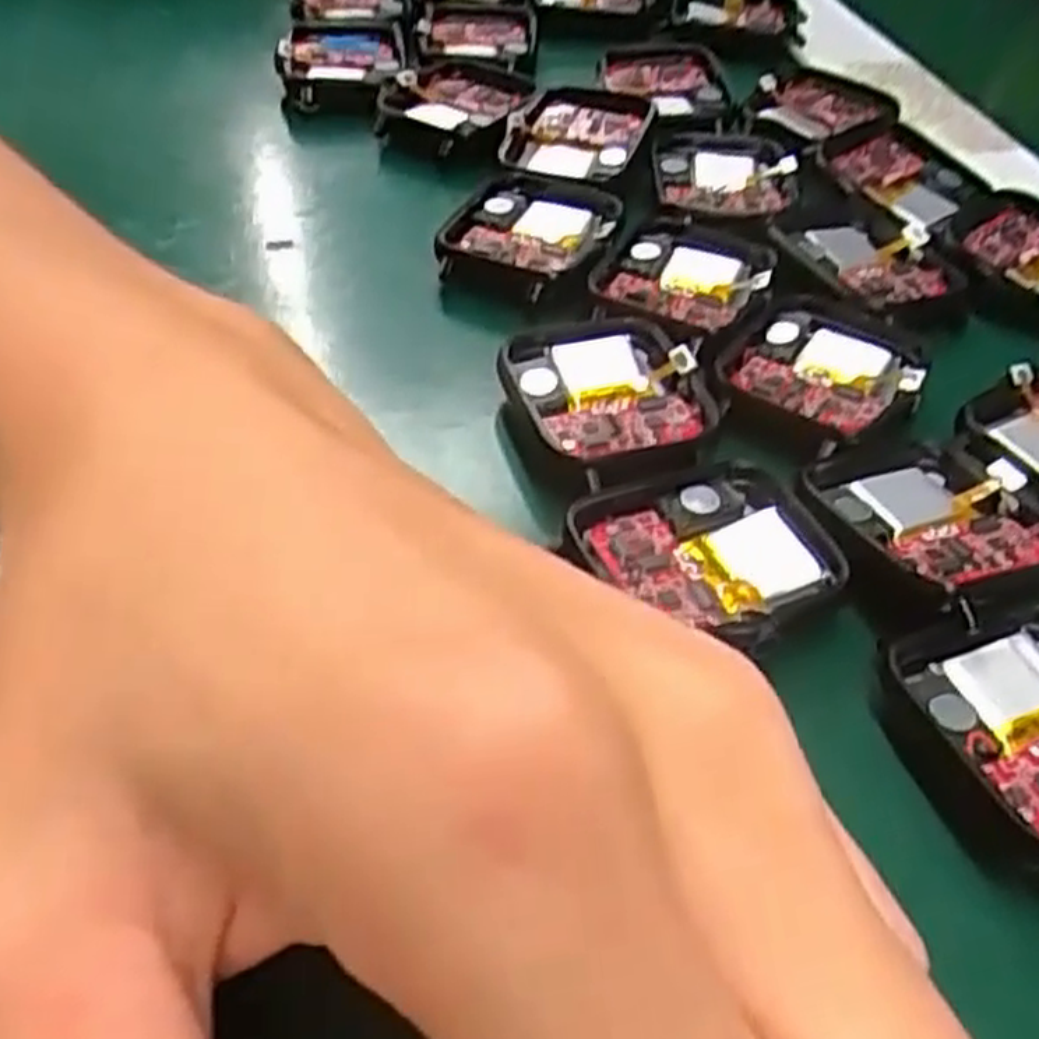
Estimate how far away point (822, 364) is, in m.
0.226
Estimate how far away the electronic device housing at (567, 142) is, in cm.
29.6
